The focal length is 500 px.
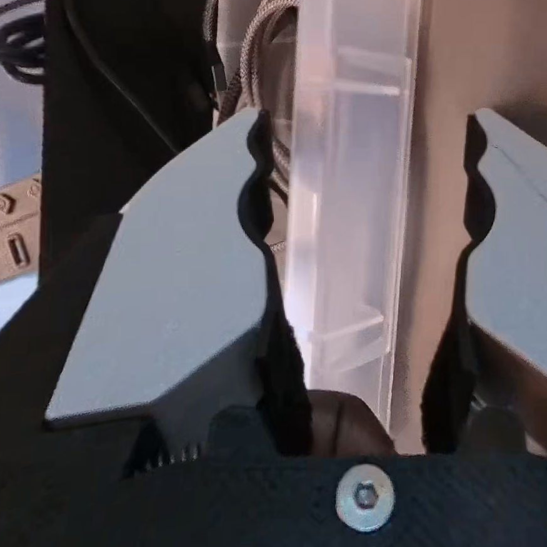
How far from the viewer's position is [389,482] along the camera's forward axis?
5.6 centimetres

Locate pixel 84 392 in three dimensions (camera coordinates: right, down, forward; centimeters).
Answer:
(-2.2, 1.3, 7.4)

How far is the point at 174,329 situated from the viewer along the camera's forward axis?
0.08m

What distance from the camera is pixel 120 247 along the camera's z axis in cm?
9.2

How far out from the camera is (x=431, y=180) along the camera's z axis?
5.86 inches

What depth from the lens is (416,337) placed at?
16.6 centimetres

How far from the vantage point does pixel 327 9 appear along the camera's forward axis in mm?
106

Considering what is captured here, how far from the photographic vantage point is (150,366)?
7.5cm

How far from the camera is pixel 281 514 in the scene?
0.183 ft

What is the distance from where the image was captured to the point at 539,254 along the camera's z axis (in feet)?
0.25
